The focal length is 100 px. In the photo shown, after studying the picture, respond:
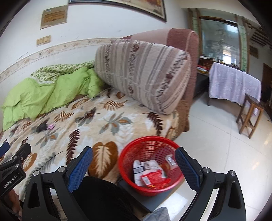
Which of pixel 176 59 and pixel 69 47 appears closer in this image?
pixel 176 59

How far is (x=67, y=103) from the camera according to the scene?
2.350 feet

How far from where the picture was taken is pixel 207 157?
69.0 cm

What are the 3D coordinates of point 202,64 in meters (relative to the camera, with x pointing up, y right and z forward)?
(1.417, 1.851, 2.116)

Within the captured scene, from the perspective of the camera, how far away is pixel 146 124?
0.458m

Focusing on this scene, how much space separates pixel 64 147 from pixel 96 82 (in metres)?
0.610

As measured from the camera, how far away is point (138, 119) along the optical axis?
0.484m

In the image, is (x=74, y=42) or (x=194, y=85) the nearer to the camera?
(x=194, y=85)

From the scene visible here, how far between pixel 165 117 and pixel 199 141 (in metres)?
0.640

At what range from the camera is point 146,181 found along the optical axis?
0.279 meters

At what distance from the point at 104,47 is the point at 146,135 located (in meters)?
0.696

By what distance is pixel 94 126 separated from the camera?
450mm

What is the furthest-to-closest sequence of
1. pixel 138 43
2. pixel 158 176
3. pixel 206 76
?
pixel 206 76 → pixel 138 43 → pixel 158 176

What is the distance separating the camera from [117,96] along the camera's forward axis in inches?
30.02

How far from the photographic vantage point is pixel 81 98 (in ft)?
2.589

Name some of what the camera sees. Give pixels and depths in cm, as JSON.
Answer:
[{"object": "red basket", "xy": [129, 163], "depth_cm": 35.7}]

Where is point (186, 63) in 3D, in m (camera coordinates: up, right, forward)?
(0.220, 0.210, 0.345)

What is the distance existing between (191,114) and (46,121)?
1.544m
